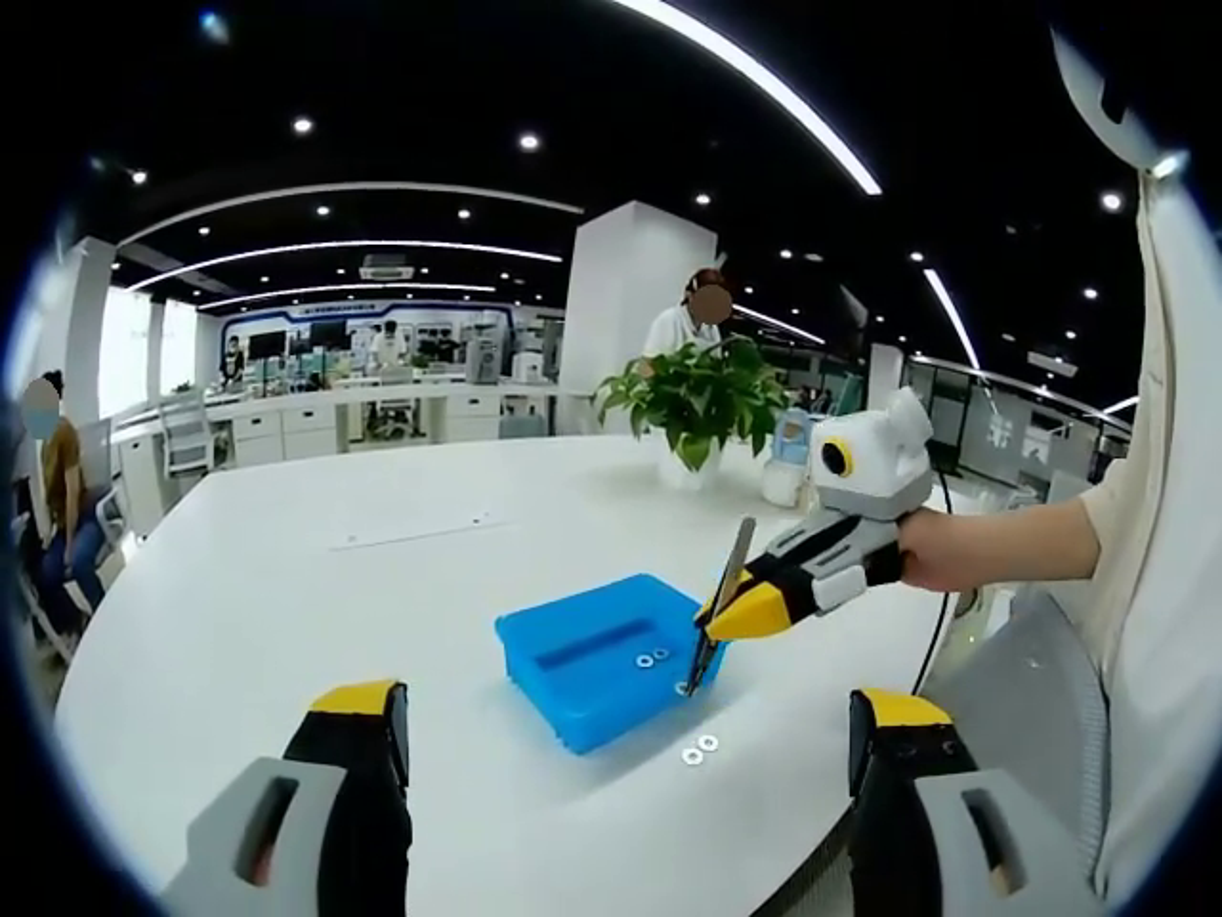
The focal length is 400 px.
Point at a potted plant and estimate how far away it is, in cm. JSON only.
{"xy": [707, 396], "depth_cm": 71.0}
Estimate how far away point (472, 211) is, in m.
3.206
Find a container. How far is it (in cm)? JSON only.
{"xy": [575, 648], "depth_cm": 34.3}
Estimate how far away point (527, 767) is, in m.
0.222
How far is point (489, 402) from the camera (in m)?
2.631
